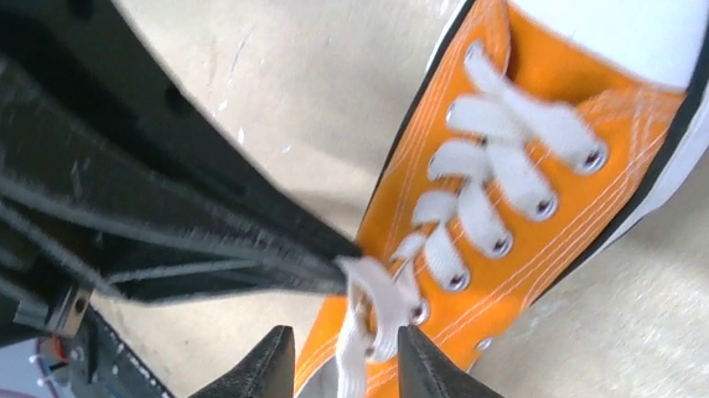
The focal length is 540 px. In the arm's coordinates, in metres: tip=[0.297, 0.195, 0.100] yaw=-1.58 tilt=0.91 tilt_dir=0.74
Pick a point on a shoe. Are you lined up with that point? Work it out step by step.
Shoe: at (590, 66)
Where the gripper would land, going straight down: (405, 308)
Offset right in the image ≈ 0.044 m
Offset up in the image ≈ 0.070 m
Image right, in the arm's axes = (cos(yaw), sin(yaw)) = (cos(-1.58), sin(-1.58)) = (-0.009, -1.000)
Image up, in the arm's axes = (-sin(yaw), cos(yaw)) = (1.000, -0.009)
Move = offset right × image right + offset up × image up = 0.044 × (-0.009, -1.000) + 0.070 × (1.000, -0.009) = (0.070, -0.045) m
Goal = tip + move = (0.297, 0.195) + (0.070, -0.045) = (0.367, 0.150) m
Length of the move = √(0.070² + (-0.045)²) = 0.083 m
Lined up (within 0.02 m)? 0.083 ≥ 0.02, so no
